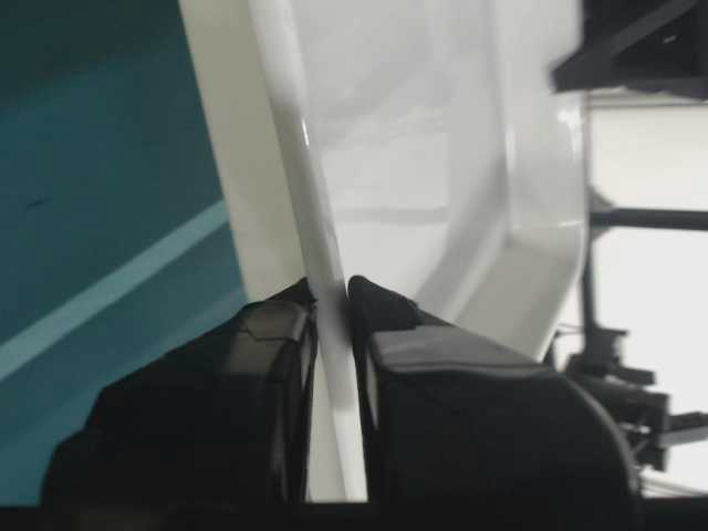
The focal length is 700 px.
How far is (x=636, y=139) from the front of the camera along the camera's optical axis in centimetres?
131.6

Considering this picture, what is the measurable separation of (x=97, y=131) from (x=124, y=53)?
38 millimetres

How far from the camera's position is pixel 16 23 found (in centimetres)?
26.5

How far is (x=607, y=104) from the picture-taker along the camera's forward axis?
1312 millimetres

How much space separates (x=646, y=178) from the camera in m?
1.34

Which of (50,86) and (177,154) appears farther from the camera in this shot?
(177,154)

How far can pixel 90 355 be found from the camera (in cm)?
30.4

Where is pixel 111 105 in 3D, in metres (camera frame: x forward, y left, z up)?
(0.304, 0.099, 0.067)

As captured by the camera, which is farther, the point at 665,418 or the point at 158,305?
the point at 665,418

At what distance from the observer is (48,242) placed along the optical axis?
0.926 feet

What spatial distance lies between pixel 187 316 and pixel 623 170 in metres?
1.20

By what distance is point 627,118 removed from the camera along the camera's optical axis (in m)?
1.31

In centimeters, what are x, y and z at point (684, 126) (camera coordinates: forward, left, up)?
(126.0, -61.8, 24.2)

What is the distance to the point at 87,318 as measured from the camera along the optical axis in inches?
11.87

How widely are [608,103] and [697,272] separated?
37.4cm

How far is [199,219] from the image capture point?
353mm

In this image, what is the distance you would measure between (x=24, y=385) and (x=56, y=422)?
2.4 centimetres

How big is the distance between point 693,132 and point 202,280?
3.822 feet

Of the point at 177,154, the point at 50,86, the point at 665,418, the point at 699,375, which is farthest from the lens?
the point at 699,375

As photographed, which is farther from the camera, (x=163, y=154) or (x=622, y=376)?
(x=622, y=376)

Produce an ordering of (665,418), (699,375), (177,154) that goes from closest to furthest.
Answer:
(177,154) < (665,418) < (699,375)

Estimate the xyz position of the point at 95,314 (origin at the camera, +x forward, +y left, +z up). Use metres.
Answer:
(0.305, 0.106, -0.023)

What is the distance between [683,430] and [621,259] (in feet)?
2.29
